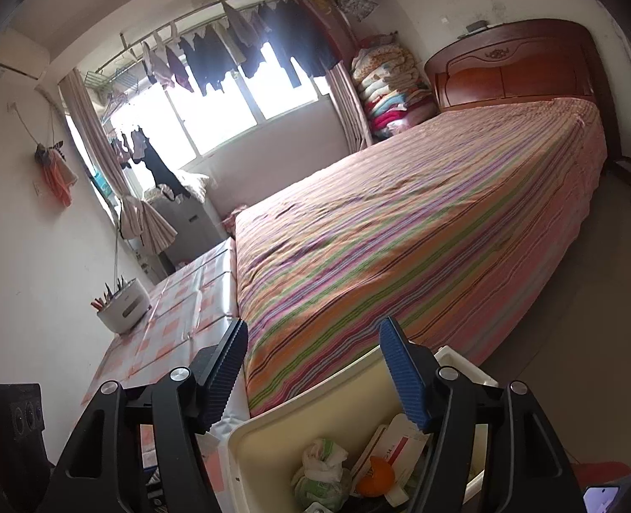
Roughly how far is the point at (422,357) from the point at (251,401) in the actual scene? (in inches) Roughly 11.8 inches
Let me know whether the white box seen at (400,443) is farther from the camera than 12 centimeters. Yes
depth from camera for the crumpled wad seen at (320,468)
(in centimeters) Roughly 20.5 centimeters
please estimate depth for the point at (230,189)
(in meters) Roughly 2.569 meters
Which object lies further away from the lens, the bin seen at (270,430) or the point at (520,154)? The point at (520,154)
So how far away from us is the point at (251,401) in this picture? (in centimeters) Roughly 30.2 centimeters
